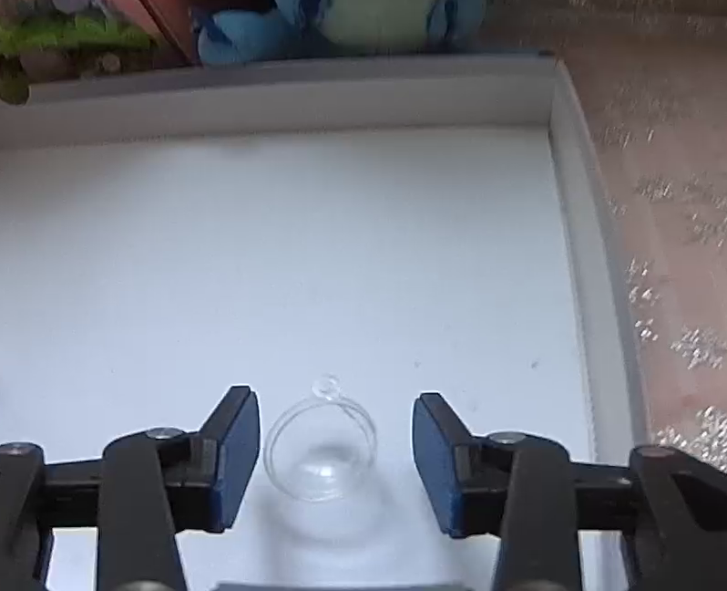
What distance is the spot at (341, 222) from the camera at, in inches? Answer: The spot at (341, 222) sits about 9.9 inches away.
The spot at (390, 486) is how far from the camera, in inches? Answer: Depth: 7.1 inches.
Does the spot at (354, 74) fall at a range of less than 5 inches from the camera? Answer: nope
